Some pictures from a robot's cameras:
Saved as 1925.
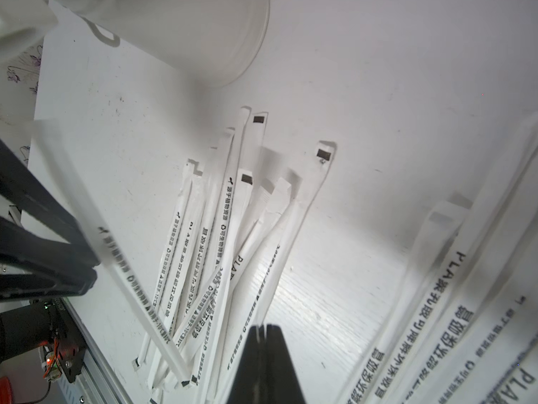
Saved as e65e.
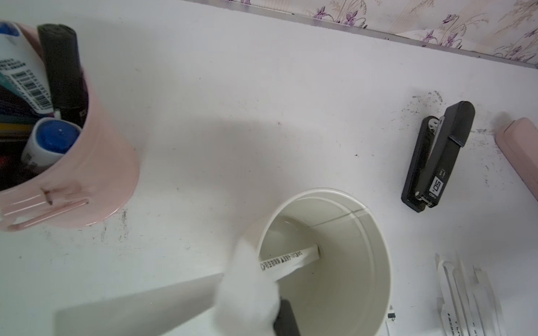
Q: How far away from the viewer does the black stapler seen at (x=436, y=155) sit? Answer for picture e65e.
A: Close to 30.3 cm.
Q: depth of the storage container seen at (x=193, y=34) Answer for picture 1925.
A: Close to 14.7 cm.
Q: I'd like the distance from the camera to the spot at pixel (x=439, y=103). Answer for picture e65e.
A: 39.5 cm.
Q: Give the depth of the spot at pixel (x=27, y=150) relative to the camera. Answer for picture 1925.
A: It's about 51.0 cm away.
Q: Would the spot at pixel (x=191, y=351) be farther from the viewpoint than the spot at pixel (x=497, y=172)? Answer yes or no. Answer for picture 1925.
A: yes
